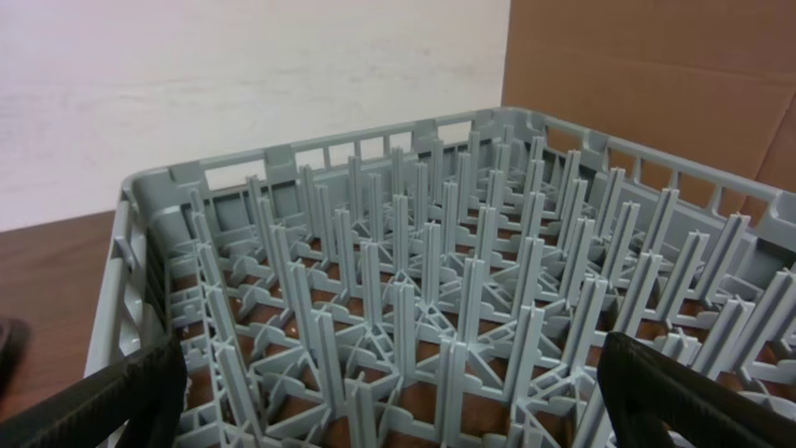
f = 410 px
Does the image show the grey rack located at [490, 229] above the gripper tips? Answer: Yes.
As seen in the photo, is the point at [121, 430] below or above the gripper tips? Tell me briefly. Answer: In the photo, the point at [121, 430] is below the gripper tips.
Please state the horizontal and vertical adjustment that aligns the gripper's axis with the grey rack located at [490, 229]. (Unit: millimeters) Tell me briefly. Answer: Move 81 mm to the right and 79 mm down.
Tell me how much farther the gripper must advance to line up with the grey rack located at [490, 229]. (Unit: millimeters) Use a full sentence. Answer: The grey rack lies ahead of the gripper tips, along the gripper axis, by 242 mm.
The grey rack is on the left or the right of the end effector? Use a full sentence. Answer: To center on the grey rack, the arm must translate right.
